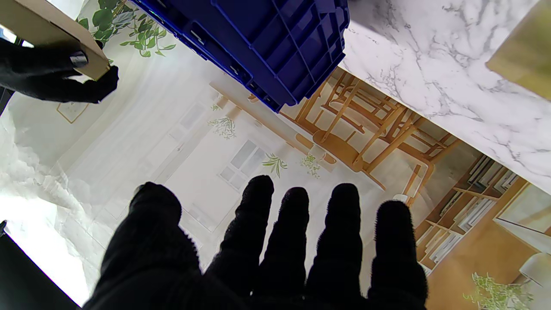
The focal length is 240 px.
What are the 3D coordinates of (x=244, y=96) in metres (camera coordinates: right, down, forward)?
(-0.087, -0.227, 0.779)

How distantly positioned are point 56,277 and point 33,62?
858 mm

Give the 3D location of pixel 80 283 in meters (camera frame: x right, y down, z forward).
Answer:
(-0.618, 0.386, 0.755)

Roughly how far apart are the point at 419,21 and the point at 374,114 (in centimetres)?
50.2

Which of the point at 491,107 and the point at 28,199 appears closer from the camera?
the point at 491,107

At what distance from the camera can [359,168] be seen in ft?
2.319

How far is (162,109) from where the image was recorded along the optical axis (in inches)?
31.27

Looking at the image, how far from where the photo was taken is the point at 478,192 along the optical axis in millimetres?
624

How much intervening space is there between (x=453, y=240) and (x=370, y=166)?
292 mm

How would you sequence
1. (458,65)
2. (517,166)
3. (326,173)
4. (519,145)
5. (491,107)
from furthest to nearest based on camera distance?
1. (326,173)
2. (517,166)
3. (519,145)
4. (491,107)
5. (458,65)

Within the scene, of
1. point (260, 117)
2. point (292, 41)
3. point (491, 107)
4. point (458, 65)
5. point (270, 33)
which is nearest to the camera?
point (270, 33)

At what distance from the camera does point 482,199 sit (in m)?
0.624

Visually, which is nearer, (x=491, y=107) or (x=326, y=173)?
(x=491, y=107)

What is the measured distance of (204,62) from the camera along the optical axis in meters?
0.786

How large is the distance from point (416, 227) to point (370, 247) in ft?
0.450

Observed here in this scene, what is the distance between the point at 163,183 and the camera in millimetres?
745

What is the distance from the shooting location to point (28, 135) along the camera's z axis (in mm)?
804

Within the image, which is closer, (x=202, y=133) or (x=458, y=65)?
(x=458, y=65)

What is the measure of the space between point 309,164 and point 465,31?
53.6 centimetres

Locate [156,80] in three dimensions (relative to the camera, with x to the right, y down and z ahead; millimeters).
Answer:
(-392, -288, 805)

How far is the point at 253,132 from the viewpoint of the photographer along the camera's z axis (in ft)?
2.475

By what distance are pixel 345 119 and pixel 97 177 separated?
821 mm

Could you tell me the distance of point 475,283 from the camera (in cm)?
62.7
